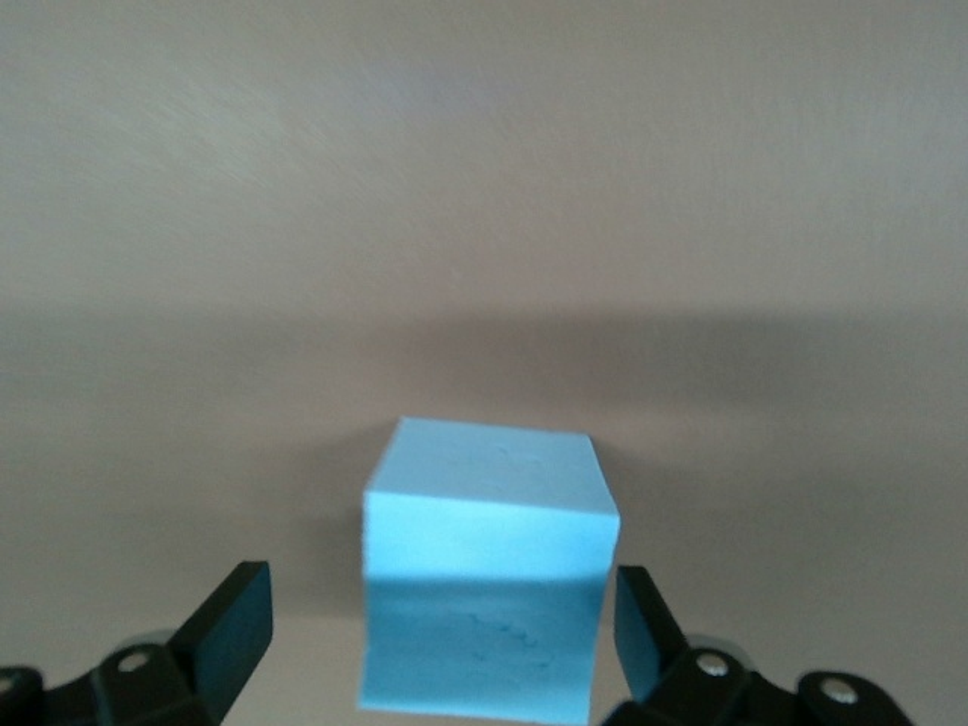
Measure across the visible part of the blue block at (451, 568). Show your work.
Actual size ~ 5.6 cm
Edges: (365, 561), (604, 582)
Size in the image = sqrt((604 - 365)**2 + (582 - 561)**2) = 240 px
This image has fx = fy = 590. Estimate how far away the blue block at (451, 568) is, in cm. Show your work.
Distance from the camera = focal length * actual size / size in the image = 590 * 5.6 / 240 = 13.8 cm
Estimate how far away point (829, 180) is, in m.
0.17
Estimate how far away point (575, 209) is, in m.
0.17
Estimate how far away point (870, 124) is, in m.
0.17
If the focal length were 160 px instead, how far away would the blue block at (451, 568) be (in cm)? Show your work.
Distance from the camera = focal length * actual size / size in the image = 160 * 5.6 / 240 = 3.7 cm
